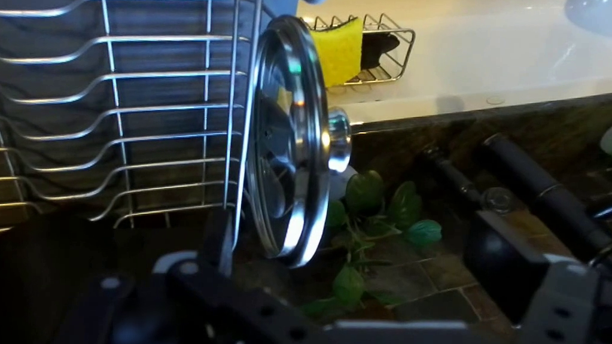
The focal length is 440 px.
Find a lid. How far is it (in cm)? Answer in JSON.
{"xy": [299, 146], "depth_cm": 21.8}
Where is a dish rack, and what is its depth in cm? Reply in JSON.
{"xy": [65, 83], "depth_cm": 34.1}
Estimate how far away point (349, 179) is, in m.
0.488
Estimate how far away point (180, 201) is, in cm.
45.1
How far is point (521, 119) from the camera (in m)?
0.592
